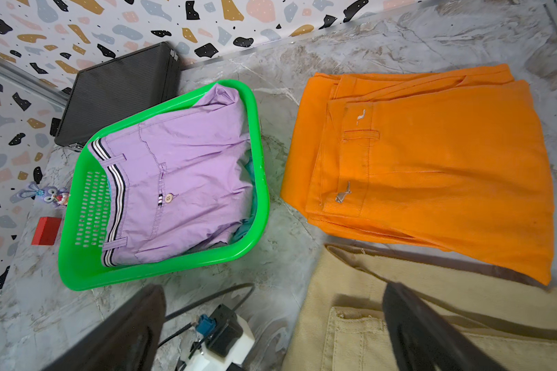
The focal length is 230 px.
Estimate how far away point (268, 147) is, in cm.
43.6
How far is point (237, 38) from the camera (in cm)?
54.0
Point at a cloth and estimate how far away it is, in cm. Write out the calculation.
Pixel: (417, 157)
Edges: (412, 244), (453, 71)
Apparent size = sqrt((453 - 412)^2 + (244 - 71)^2) = 178 px
Physical size ≈ 24.3 cm
Distance = focal length * physical size / apparent size = 230 * 24.3 / 178 = 31.4 cm
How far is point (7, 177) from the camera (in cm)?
61.8
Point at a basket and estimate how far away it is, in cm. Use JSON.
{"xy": [84, 273], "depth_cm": 37.0}
